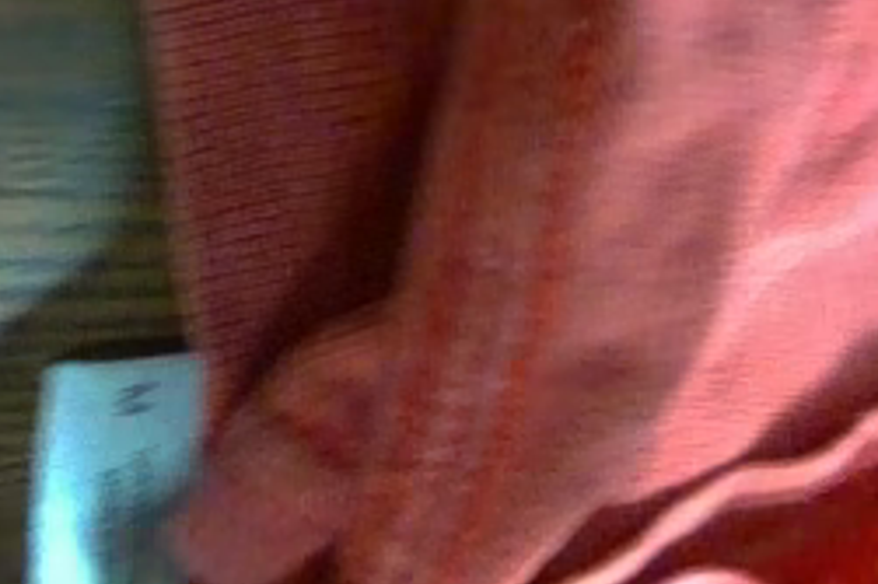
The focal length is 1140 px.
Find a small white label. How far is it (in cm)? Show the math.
Position in the image: (106, 512)
Endpoints: (29, 509), (165, 522)
Apparent size = √((165 − 29)² + (522 − 509)²) = 137 px
Physical size ≈ 1.2 cm
Depth = focal length × physical size / apparent size = 1140 × 1.2 / 137 = 10.0 cm
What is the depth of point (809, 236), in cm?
12.4
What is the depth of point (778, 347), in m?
0.133
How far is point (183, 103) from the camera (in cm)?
8.8
